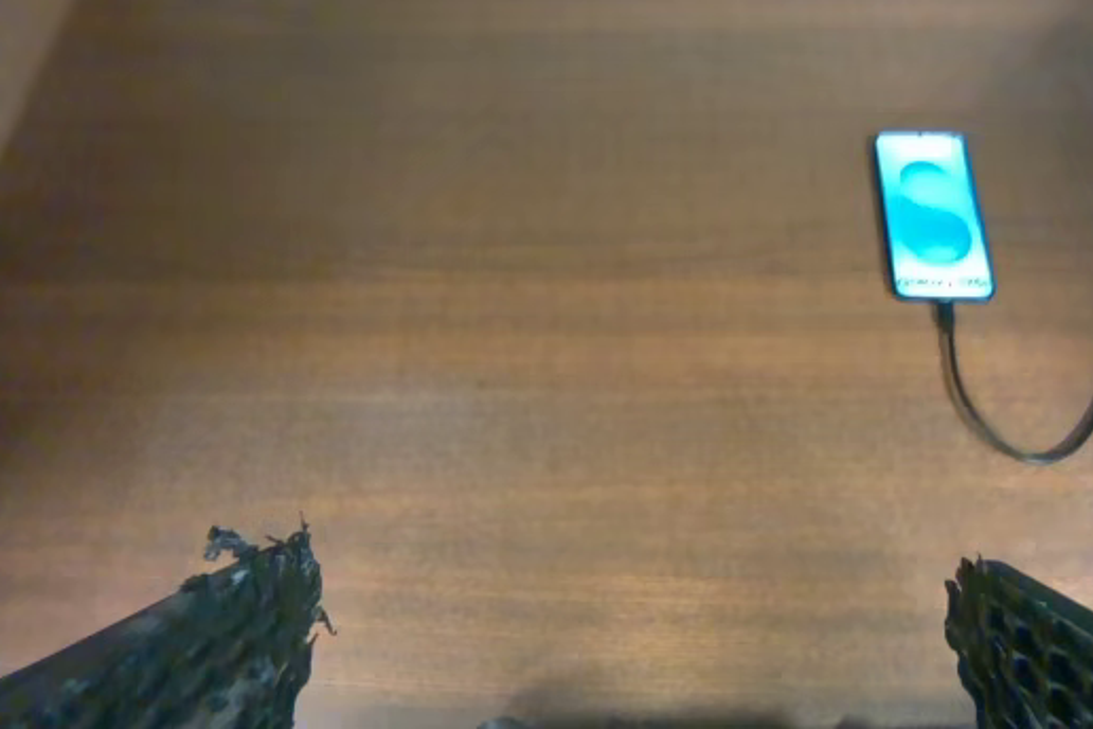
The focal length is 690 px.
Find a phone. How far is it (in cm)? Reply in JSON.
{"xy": [939, 270], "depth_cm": 52.7}
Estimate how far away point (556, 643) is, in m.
0.420
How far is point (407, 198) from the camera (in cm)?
56.5
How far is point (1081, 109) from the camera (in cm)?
60.6
